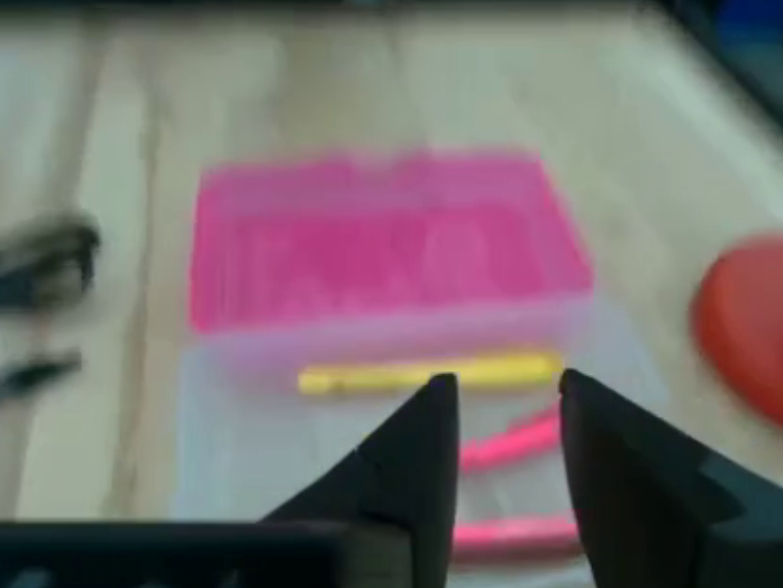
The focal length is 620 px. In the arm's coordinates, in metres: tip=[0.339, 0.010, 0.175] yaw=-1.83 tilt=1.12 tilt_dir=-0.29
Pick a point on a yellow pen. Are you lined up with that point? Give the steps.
Yellow pen: pixel (503, 370)
Going straight down, the gripper lands: below the picture
Gap right in the picture ≈ 0.029 m
Gap up in the picture ≈ 0.132 m
Picture right, in the arm's axes = (cos(yaw), sin(yaw)) = (cos(-1.83), sin(-1.83)) = (-0.256, -0.967)
Picture up, in the arm's axes = (-sin(yaw), cos(yaw)) = (0.967, -0.256)
Move = gap right × picture right + gap up × picture up = 0.029 × (-0.256, -0.967) + 0.132 × (0.967, -0.256) = (0.120, -0.062) m
Goal = tip + move = (0.339, 0.010) + (0.120, -0.062) = (0.459, -0.052) m
Length of the move = √(0.120² + (-0.062)²) = 0.135 m
Lined up (within 0.02 m)? 0.135 ≥ 0.02, so no
